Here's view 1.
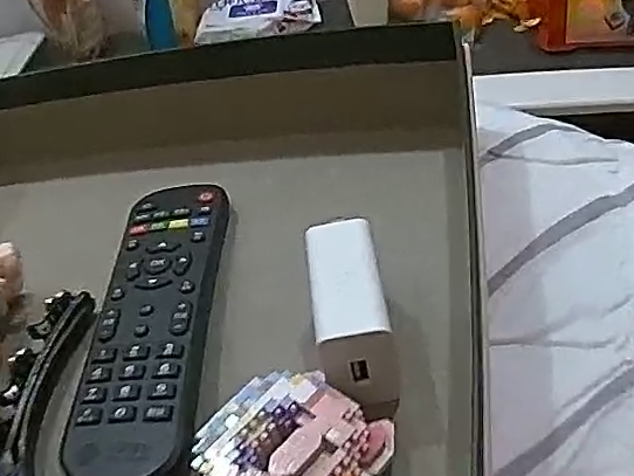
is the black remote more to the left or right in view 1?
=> left
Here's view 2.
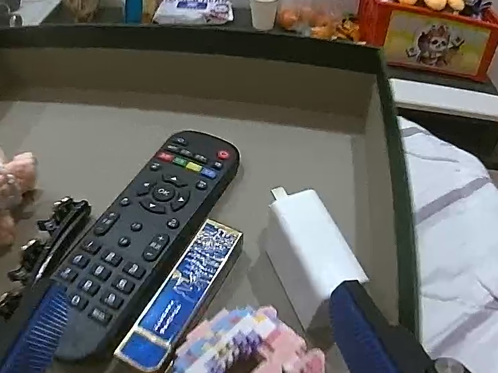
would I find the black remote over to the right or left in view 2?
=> left
